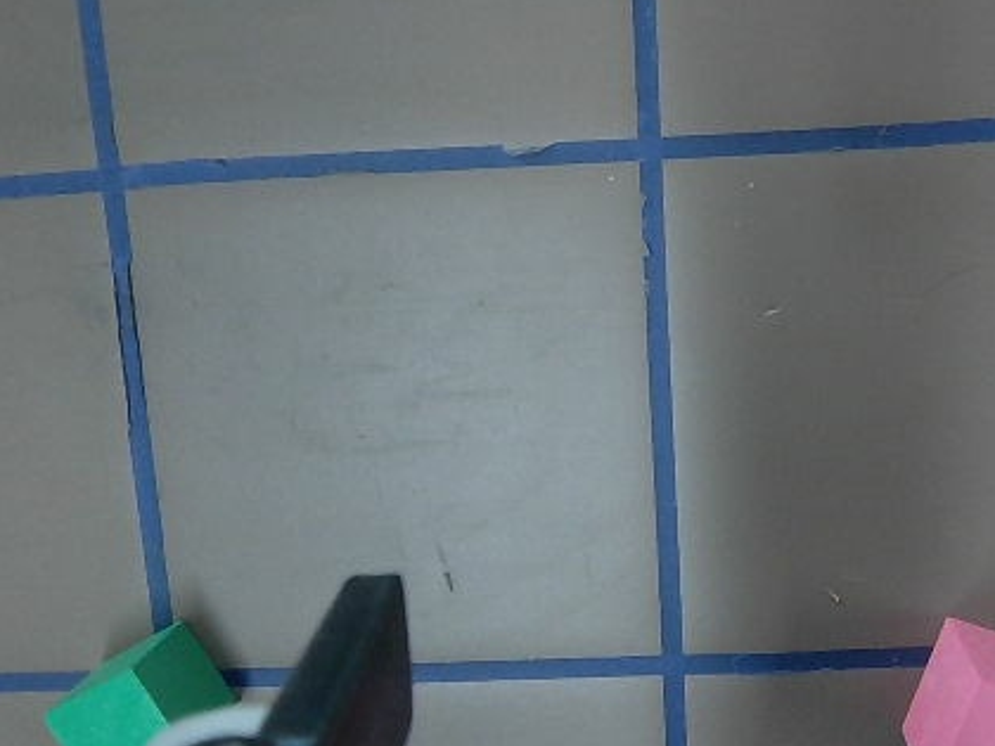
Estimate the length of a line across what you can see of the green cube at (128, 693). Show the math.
True size: about 3.9 cm
Edge pixels: (106, 664), (157, 732)
Apparent size = sqrt((157 - 106)^2 + (732 - 664)^2) = 85 px
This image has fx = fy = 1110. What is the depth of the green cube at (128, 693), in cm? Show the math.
Depth = focal length * true size / apparent size = 1110 * 3.9 / 85 = 50.9 cm
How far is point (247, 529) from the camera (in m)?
0.51
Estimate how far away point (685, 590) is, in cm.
50.8
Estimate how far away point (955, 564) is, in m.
0.50
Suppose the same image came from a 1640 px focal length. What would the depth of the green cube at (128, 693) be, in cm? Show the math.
Depth = focal length * true size / apparent size = 1640 * 3.9 / 85 = 75.2 cm
